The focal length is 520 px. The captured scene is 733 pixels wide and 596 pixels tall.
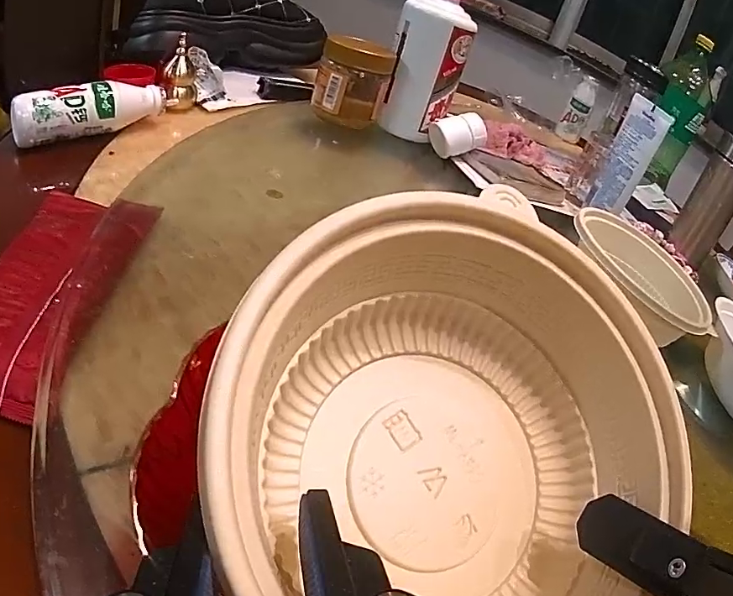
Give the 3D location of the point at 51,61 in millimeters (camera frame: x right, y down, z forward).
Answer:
(-804, -685, 1116)

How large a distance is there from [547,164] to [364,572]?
0.65 meters

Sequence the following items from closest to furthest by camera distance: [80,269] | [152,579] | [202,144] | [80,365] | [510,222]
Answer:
[152,579], [510,222], [80,365], [80,269], [202,144]

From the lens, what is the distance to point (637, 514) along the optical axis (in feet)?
0.41

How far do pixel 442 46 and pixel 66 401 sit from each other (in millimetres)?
452

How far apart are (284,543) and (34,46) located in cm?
141.6

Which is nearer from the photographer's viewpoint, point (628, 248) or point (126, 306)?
point (126, 306)

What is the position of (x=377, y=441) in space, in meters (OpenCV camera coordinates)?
(0.004, 0.042, 0.151)

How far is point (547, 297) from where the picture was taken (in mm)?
162

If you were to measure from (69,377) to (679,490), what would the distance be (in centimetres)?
26.1

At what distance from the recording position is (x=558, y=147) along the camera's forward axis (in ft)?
2.87

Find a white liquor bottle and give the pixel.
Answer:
[432,61]

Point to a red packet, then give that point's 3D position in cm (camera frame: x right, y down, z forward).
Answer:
(25,309), at (-17.6, 0.1, 22.9)

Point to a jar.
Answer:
(353, 82)

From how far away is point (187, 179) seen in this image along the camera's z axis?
0.37 meters

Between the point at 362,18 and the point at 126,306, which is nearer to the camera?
the point at 126,306

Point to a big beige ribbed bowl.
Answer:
[453,426]

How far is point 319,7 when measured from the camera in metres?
1.58

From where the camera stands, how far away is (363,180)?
0.47m

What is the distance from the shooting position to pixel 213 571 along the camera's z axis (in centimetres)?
8.3

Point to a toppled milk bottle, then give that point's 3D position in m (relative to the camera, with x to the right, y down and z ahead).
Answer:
[84, 112], at (-0.233, -0.171, 0.381)

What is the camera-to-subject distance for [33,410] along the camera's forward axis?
7.74 inches
